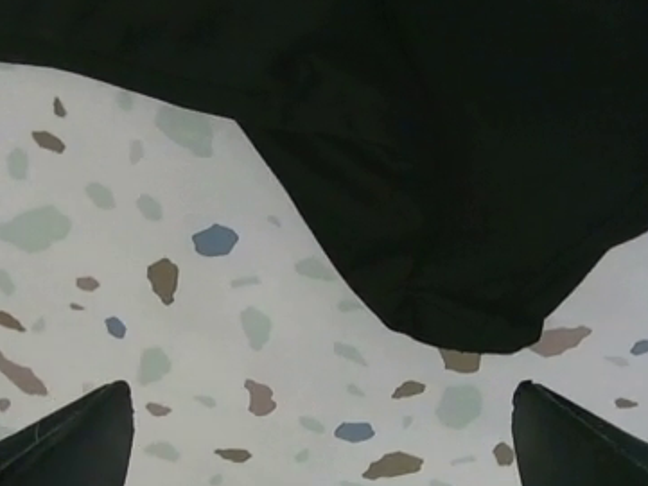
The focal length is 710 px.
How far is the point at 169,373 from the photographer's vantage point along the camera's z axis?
10.69 inches

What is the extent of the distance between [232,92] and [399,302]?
89 mm

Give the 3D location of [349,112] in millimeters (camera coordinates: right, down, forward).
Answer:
(7, -38, 209)

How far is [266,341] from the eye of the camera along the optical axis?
0.260 m

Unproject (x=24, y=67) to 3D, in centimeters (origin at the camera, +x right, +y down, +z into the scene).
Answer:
(-8.8, -5.1, 21.3)

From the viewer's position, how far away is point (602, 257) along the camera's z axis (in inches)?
9.04

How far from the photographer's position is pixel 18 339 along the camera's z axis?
0.268 meters

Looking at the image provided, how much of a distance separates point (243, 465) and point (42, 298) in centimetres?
10.9

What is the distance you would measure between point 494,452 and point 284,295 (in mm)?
112

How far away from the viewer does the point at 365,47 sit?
200 millimetres

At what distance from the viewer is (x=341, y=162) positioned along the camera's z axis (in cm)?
21.8

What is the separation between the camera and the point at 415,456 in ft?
0.936

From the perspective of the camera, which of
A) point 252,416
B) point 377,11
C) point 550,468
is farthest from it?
point 252,416

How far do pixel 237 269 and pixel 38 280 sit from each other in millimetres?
74

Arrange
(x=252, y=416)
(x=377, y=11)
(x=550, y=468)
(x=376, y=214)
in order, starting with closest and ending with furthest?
(x=550, y=468), (x=377, y=11), (x=376, y=214), (x=252, y=416)

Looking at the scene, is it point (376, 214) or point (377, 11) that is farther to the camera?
point (376, 214)

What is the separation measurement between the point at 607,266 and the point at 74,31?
178 mm

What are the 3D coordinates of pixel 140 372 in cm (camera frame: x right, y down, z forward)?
(-7.2, 5.1, 27.3)

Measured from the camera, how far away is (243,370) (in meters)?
0.268

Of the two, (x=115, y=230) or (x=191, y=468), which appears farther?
(x=191, y=468)

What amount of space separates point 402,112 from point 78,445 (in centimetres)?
13.4

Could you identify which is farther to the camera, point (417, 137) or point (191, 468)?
point (191, 468)

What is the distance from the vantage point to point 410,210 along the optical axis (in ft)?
0.737
